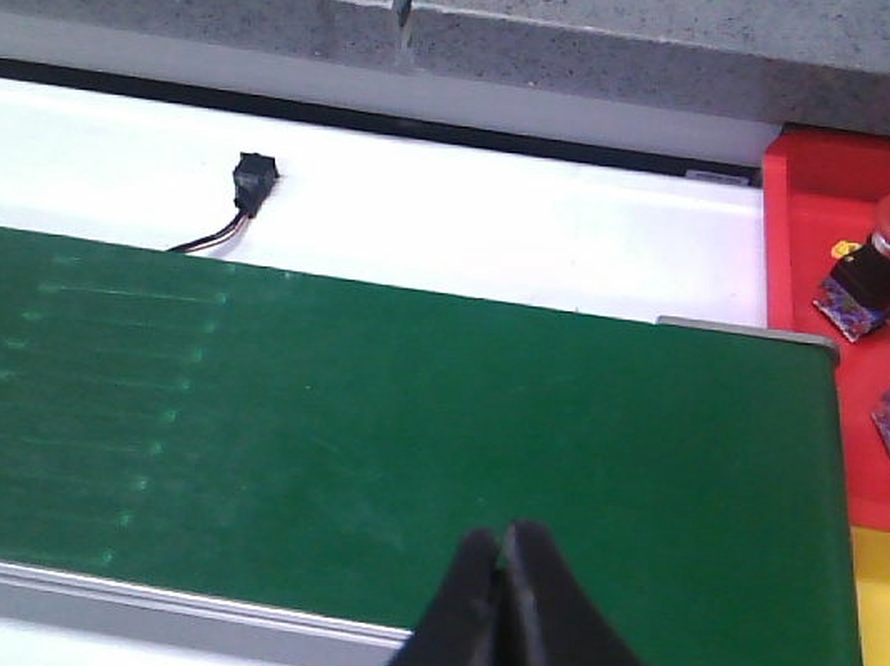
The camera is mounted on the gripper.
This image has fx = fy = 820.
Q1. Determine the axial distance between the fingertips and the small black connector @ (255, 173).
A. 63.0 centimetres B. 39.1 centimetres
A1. B

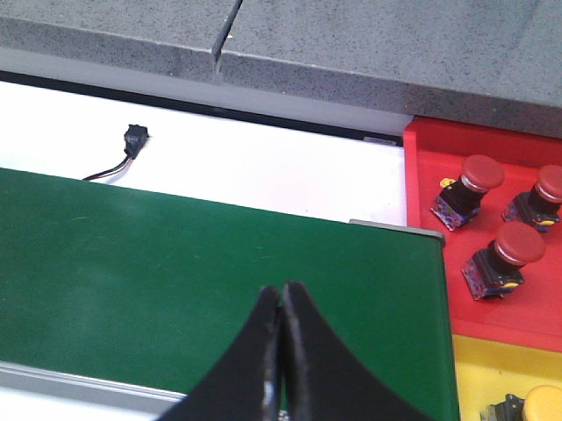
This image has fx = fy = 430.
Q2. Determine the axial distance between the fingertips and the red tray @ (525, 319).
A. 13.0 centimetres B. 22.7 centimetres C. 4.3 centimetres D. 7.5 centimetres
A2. B

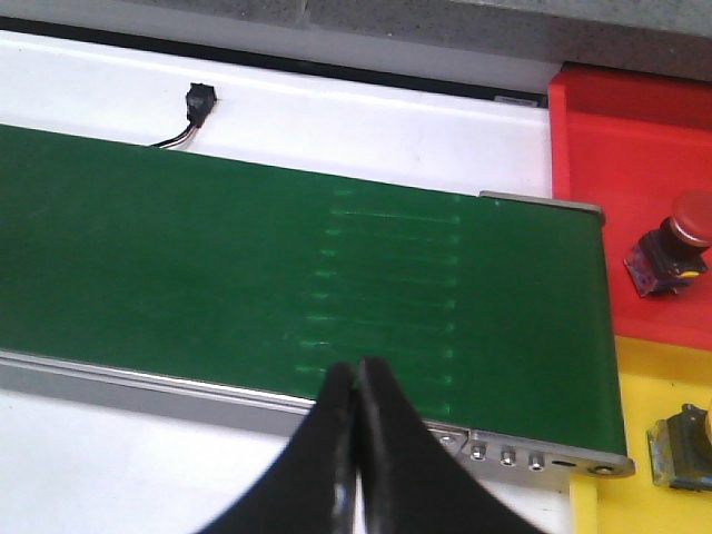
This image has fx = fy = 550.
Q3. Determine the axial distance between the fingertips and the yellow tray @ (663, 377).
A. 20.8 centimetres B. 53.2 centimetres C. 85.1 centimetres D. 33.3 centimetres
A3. A

